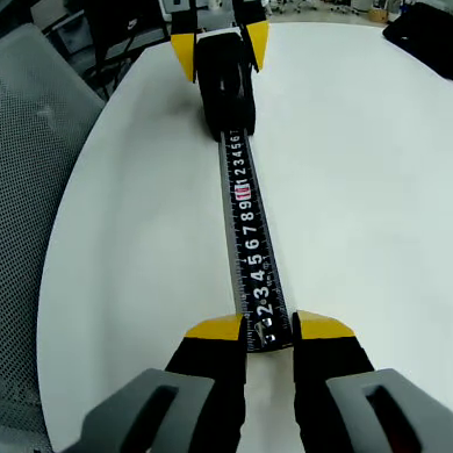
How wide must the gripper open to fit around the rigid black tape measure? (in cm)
2.5 cm
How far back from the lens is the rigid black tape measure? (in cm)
14.1 cm
